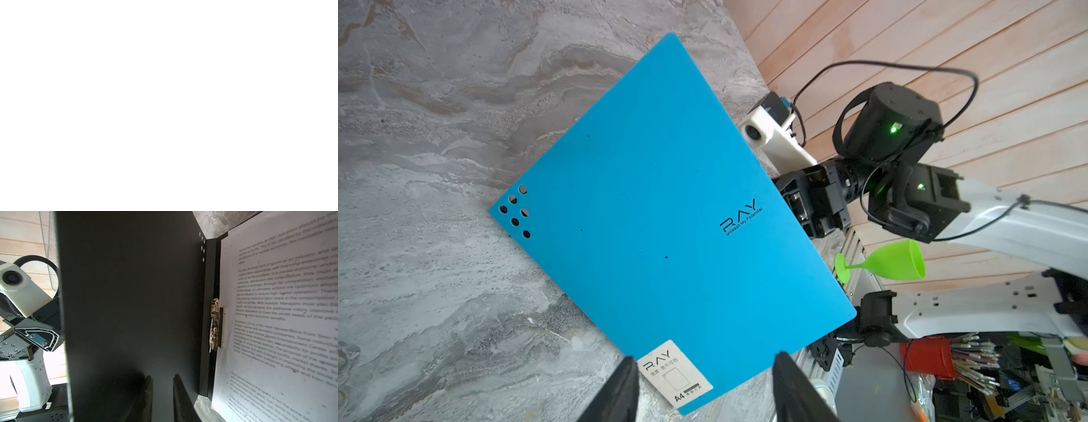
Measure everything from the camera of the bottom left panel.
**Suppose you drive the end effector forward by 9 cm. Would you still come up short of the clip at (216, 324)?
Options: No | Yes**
Yes

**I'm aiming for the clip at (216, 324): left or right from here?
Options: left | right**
right

